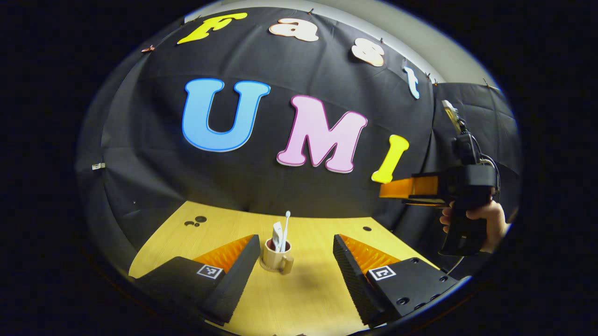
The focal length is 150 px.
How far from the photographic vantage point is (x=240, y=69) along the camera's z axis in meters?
0.39

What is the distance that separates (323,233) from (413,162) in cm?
71.7

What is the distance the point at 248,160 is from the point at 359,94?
57.5 centimetres

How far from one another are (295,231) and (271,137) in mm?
448

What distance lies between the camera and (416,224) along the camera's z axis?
770 mm

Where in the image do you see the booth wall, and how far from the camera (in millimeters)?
(261, 186), 612 millimeters

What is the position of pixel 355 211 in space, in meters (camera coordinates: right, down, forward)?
(0.312, 0.247, 0.758)

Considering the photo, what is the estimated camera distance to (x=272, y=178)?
0.60 metres

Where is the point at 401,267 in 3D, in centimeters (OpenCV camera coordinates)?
(6.7, 7.1, 6.1)

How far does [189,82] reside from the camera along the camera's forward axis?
345 mm

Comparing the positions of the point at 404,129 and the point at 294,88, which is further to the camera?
the point at 404,129

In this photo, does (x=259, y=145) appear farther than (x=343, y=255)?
Yes

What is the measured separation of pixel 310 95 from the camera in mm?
498

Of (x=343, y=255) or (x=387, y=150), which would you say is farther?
(x=387, y=150)

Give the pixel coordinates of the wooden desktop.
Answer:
(308, 298)

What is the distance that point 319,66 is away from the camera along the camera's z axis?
0.45 m

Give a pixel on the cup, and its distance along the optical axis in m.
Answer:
(276, 259), 0.359 m

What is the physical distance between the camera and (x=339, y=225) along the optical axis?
27.44 inches

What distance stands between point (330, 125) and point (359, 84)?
0.898 ft

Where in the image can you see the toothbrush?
(285,230)

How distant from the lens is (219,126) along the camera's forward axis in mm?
457
